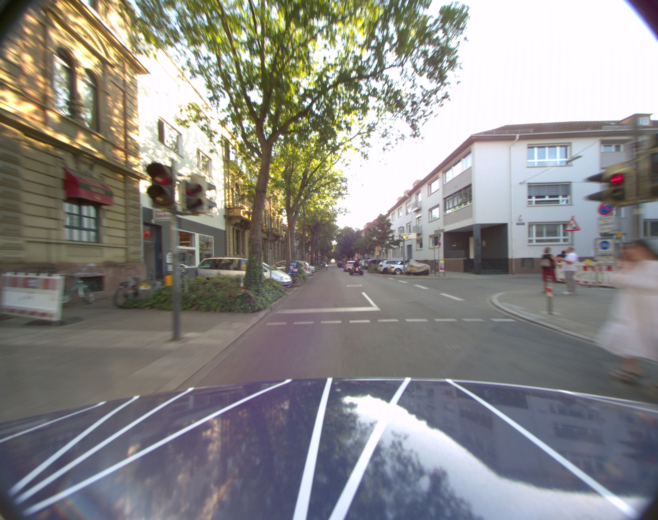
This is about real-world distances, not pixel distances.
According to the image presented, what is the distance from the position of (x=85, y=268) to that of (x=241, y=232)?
46.3 feet

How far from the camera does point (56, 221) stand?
711 cm

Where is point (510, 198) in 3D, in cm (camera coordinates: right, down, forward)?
(1399, -495, 1798)

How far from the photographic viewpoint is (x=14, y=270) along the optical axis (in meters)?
6.10

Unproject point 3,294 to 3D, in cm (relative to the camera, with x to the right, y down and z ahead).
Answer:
(-784, 76, 553)

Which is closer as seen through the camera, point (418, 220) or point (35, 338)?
point (35, 338)

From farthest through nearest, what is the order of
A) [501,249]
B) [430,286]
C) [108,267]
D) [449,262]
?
[449,262] → [501,249] → [430,286] → [108,267]

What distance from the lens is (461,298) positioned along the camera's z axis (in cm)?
958

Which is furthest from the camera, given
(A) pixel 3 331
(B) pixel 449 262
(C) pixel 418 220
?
(C) pixel 418 220

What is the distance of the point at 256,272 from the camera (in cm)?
787

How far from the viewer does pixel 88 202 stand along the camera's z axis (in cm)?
765

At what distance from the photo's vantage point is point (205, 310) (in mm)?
6640

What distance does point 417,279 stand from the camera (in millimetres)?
18438

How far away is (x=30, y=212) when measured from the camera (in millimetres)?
6513

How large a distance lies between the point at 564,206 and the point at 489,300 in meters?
19.2

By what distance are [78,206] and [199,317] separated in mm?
6131

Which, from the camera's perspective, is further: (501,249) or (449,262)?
(449,262)

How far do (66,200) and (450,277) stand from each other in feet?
74.4

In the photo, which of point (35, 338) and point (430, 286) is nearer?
point (35, 338)

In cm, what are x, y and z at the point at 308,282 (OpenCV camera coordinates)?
(-166, 149, 1749)

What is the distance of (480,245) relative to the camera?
18.0 meters

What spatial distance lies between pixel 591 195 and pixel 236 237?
73.9 ft

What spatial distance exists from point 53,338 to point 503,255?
79.6 ft
